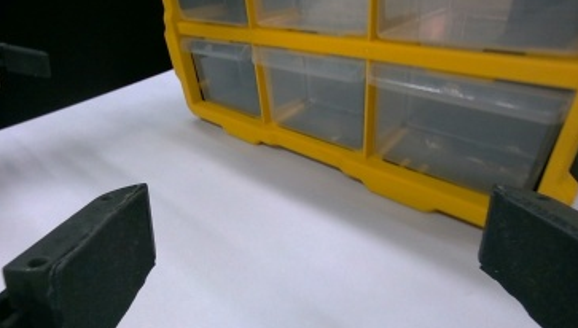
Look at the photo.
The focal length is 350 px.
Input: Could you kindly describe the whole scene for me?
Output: A yellow storage unit with transparent drawers stands on a plain white surface, and its top is out of view. Two dark gripper fingers reach in from the lower left and right, with open space between them. The background at the upper left is black, with a dark object partly visible at the left edge.
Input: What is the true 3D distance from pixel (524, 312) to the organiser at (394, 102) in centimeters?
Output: 15.1 centimeters
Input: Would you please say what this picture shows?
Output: It shows a yellow-framed storage unit with see-through drawers standing on a white surface, with dark gripper fingers in the foreground.
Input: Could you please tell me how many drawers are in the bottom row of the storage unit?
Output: Three drawers.
